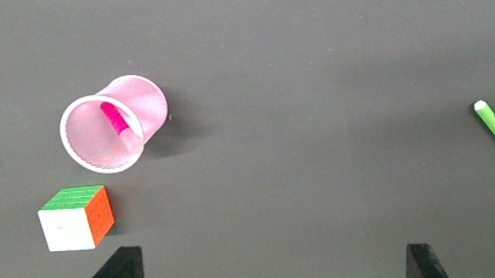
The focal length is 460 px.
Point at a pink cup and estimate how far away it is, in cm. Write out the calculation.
Pixel: (94, 141)
Opposite edges: (69, 152), (164, 100)
Apparent span = sqrt((164 - 69)^2 + (152 - 100)^2) = 108 px
True span ≈ 12.4 cm
Distance from the camera = focal length * true span / apparent span = 460 * 12.4 / 108 = 52.8 cm
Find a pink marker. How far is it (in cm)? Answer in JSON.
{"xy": [133, 143], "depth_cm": 48.8}
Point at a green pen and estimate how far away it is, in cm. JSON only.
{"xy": [482, 108], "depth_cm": 55.2}
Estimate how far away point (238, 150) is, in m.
0.593
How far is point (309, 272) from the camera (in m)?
0.651
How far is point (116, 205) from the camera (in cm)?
62.6
